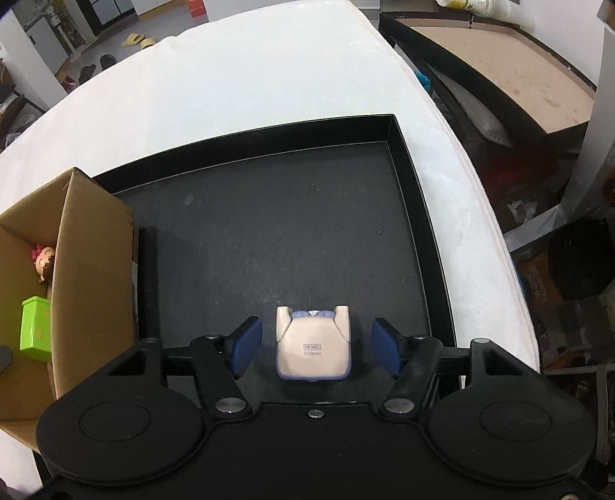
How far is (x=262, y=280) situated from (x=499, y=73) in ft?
1.57

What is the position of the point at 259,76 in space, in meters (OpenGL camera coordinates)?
(-0.071, 0.224, -0.305)

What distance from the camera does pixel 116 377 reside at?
0.189ft

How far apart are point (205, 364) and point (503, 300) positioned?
0.708 feet

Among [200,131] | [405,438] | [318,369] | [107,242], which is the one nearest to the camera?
[405,438]

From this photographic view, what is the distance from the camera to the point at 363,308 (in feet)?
0.67

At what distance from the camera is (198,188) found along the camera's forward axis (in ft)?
0.81

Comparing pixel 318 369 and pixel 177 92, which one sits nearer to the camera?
pixel 318 369

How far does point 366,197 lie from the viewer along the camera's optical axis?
0.23 m

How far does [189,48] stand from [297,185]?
1.253 feet

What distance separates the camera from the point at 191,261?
22.4 cm

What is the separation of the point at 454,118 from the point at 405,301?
277 millimetres

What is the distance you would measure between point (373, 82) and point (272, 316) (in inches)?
10.78

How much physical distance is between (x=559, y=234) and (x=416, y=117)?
0.41 m

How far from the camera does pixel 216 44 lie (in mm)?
356

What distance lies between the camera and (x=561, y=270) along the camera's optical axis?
410mm

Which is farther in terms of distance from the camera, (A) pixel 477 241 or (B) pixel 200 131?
(B) pixel 200 131

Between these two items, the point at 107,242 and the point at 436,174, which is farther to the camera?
the point at 436,174

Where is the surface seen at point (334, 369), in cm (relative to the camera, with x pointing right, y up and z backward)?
(0.8, -5.3, -12.6)

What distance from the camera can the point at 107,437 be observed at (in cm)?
3.7

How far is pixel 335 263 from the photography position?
0.21 meters

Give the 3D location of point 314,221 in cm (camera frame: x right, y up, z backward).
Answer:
(-0.1, 2.7, -22.7)

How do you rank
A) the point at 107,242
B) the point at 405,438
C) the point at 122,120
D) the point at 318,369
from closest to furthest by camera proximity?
the point at 405,438
the point at 318,369
the point at 107,242
the point at 122,120
